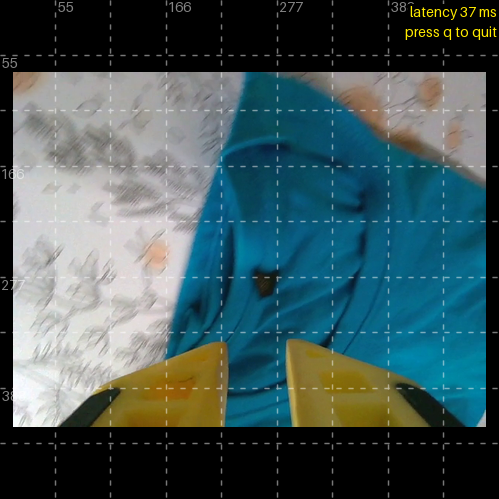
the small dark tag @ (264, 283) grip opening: 1.1 cm
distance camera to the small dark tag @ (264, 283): 15.9 cm
